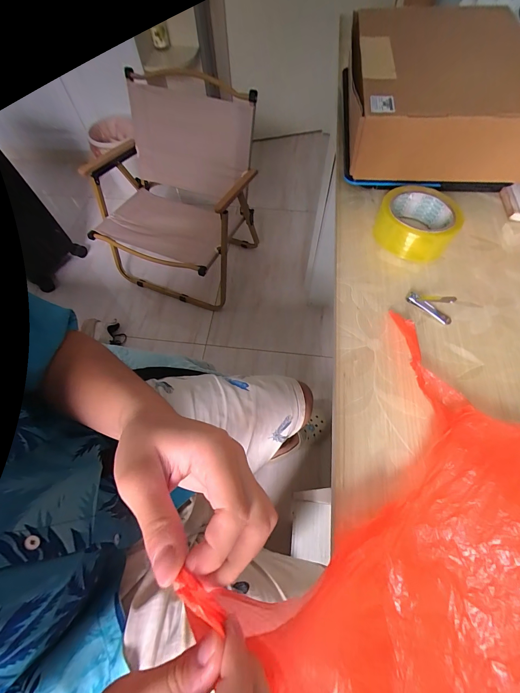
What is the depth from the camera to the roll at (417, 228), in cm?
41.8
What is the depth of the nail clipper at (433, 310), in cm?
36.4
